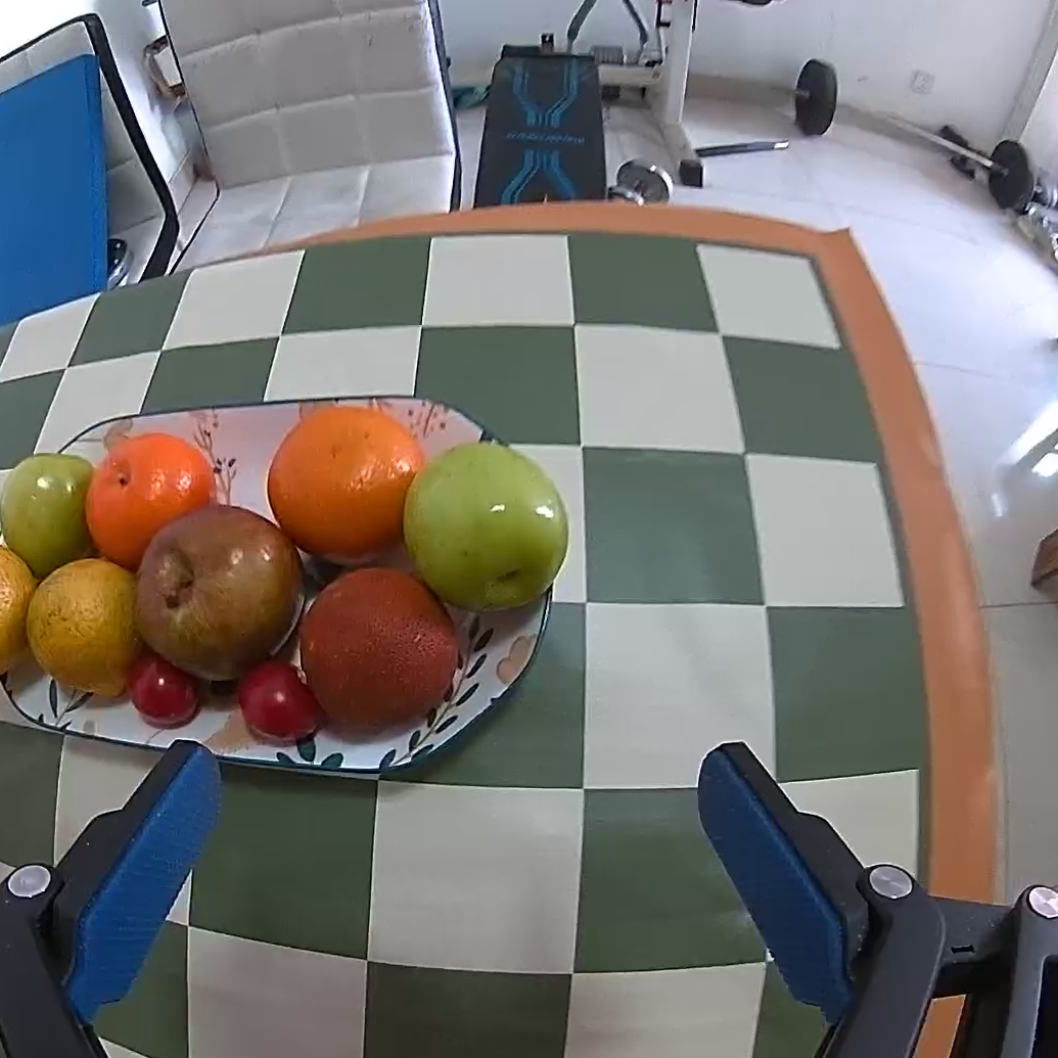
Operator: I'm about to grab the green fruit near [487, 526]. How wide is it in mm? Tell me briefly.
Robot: I'd put it at 55 mm.
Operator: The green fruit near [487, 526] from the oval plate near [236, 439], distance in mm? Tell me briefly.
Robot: They're about 148 mm apart.
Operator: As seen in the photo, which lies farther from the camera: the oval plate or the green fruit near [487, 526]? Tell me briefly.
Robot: The oval plate, by depth.
